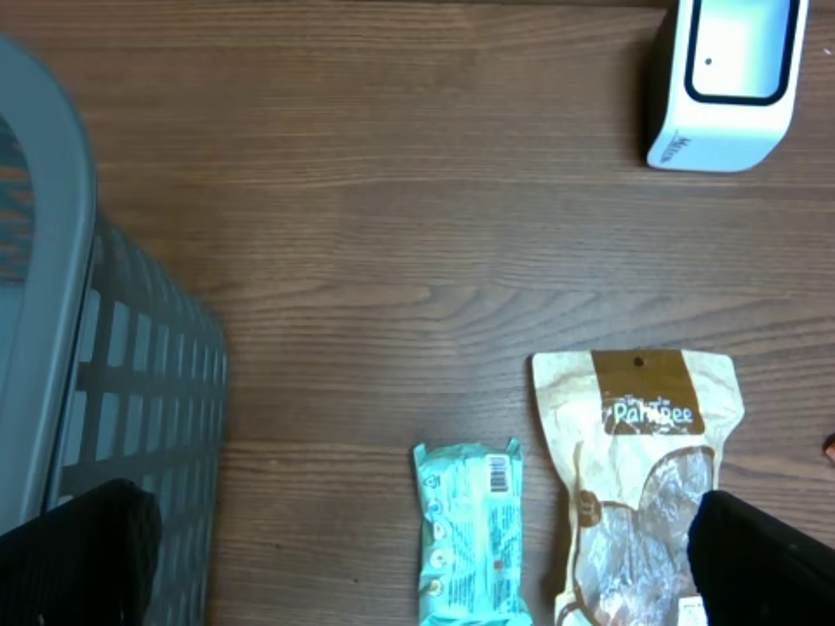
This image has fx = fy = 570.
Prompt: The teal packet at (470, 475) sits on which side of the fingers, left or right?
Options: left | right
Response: right

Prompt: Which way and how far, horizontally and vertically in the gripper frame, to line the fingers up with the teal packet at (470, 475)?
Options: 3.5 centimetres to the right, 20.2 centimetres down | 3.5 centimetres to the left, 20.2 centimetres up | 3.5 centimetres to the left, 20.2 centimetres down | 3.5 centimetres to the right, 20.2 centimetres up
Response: 3.5 centimetres to the right, 20.2 centimetres down

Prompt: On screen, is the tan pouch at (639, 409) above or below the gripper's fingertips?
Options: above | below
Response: above

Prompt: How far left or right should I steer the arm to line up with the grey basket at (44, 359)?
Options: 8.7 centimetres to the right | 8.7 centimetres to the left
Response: 8.7 centimetres to the left

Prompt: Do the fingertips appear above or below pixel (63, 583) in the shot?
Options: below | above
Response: above

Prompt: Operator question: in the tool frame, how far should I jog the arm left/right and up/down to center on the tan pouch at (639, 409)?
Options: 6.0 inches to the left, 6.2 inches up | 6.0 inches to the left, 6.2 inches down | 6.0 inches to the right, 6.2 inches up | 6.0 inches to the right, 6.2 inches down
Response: 6.0 inches to the right, 6.2 inches down

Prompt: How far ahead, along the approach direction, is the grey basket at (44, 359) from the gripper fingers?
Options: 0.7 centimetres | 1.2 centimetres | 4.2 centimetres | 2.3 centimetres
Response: 4.2 centimetres

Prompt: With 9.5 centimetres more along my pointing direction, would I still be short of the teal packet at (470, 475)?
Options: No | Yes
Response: Yes

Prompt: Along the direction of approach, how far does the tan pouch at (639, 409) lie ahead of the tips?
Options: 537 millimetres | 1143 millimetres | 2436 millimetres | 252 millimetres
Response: 252 millimetres

